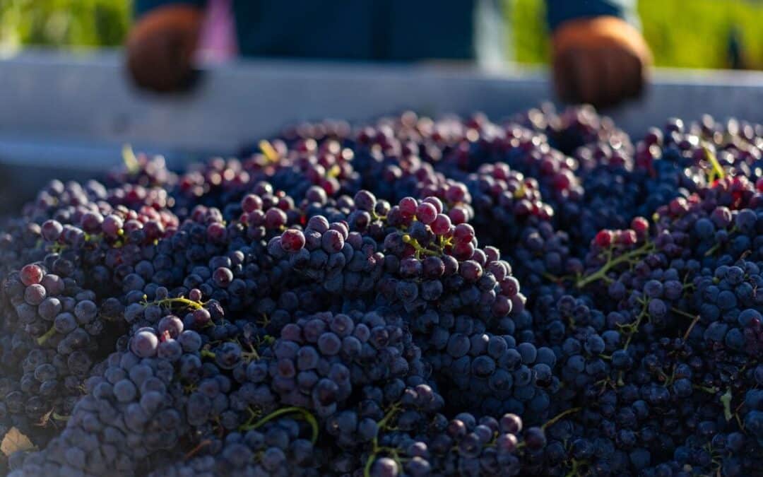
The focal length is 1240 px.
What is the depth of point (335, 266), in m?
0.762
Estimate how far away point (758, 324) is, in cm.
76.2
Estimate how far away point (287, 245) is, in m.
0.764
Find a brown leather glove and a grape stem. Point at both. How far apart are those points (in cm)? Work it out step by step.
Brown leather glove: pixel (599, 60), depth ≈ 123.1 cm
Grape stem: pixel (613, 264), depth ≈ 82.8 cm
Offset across the image ≈ 20.3 cm
Depth offset = 123.1 - 82.8 = 40.3 cm
Straight-line distance = √(offset across the image² + depth offset²) = √(20.3² + 40.3²) = 45.1 cm
